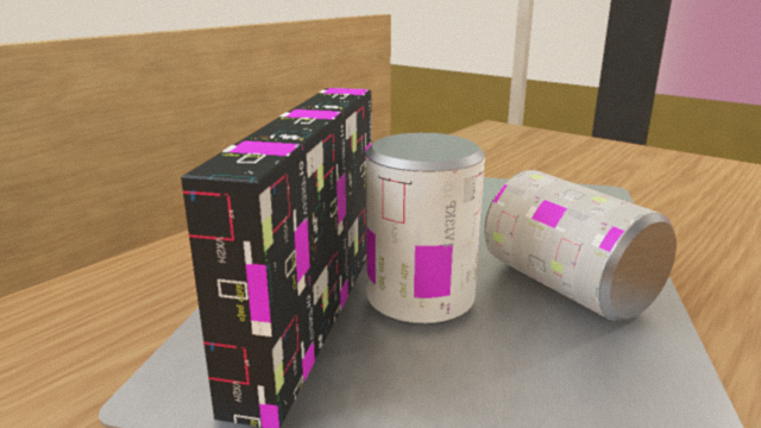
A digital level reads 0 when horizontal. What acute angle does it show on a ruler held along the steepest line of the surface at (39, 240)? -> About 90 degrees
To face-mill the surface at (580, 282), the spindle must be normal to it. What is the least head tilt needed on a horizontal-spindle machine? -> About 9 degrees
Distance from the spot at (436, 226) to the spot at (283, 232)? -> About 107 millimetres
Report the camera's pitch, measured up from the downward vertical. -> About 68 degrees
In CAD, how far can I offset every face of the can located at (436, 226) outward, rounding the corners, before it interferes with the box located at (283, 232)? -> About 13 millimetres
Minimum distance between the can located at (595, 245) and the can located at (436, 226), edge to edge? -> About 25 millimetres
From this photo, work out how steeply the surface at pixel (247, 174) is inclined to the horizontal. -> About 1 degree
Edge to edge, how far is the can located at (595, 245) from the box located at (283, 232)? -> About 89 millimetres
